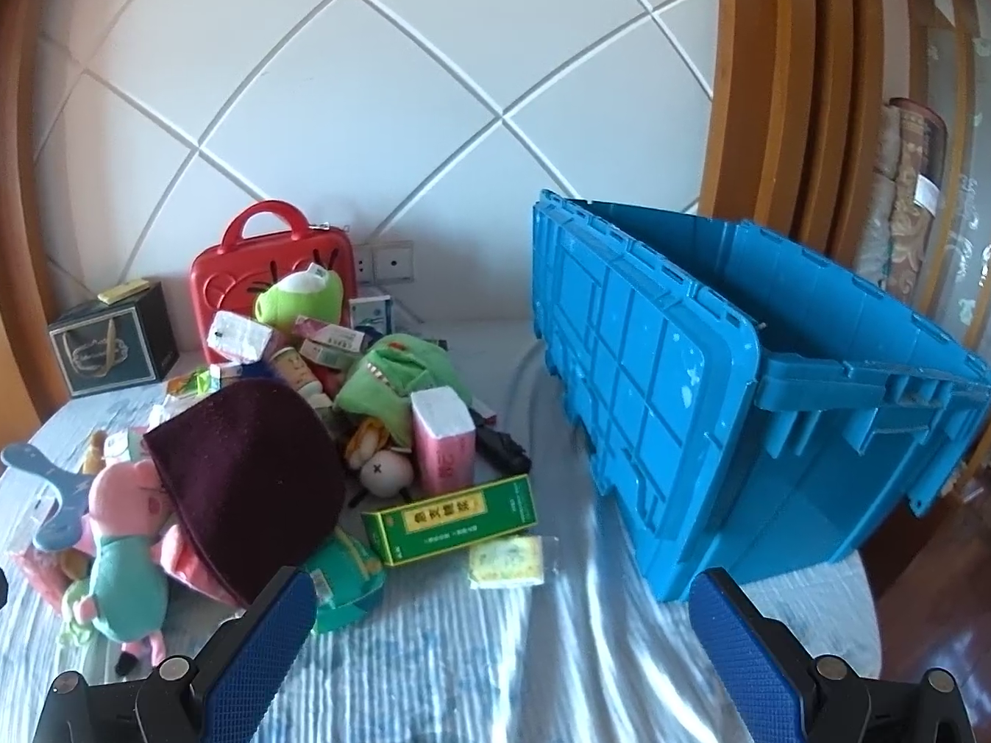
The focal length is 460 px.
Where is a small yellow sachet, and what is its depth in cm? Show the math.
Position in the image: (509, 562)
Edge pixels: (467, 564), (544, 560)
Apparent size = √((544 - 467)² + (564 - 560)²) = 77 px
Real size ≈ 7.6 cm
Distance = focal length × real size / apparent size = 460 × 7.6 / 77 = 45.4 cm
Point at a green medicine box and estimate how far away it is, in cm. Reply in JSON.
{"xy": [454, 521], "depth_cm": 43.7}
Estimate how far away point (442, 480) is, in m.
0.48
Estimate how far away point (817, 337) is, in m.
0.55
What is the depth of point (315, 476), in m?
0.42
